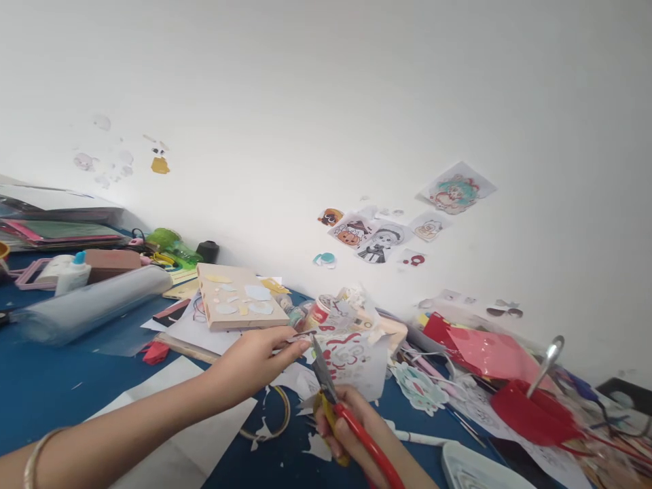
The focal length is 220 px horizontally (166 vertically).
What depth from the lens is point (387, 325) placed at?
0.531 metres

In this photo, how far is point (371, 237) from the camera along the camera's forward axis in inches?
25.27

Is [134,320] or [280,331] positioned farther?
[134,320]

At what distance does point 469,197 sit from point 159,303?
31.49 inches

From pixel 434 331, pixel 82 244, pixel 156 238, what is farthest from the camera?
pixel 434 331

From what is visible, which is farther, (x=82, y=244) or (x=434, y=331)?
(x=434, y=331)

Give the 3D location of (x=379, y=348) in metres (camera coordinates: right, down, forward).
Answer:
(0.064, 0.173, 0.283)

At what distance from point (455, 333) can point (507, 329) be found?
17.5cm

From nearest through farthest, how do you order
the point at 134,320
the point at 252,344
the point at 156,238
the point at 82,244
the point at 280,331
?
the point at 252,344 < the point at 280,331 < the point at 134,320 < the point at 82,244 < the point at 156,238

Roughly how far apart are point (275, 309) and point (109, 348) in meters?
0.248

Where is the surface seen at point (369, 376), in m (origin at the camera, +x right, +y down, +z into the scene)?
(0.053, 0.225, 0.289)

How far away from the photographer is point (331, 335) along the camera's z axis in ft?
0.837

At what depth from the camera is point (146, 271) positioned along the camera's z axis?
1.312ft

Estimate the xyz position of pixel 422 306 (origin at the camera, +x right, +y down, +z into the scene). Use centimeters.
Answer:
(28.0, 24.7, 70.0)

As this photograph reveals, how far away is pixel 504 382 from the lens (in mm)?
575

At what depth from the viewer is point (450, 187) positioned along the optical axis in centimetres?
60.2

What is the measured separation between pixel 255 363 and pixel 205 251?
20.82 inches

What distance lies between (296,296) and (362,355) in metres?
0.413

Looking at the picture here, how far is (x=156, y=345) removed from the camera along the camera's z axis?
0.935 feet

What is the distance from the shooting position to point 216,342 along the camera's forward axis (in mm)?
311

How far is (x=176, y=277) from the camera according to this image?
52.5cm

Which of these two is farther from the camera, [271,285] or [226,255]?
[226,255]

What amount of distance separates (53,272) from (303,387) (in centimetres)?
51.7
